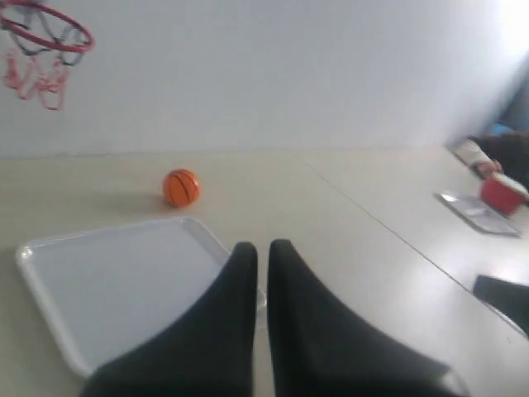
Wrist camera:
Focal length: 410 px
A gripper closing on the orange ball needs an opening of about 0.057 m.
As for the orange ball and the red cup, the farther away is the red cup.
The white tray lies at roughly 0.484 m from the camera.
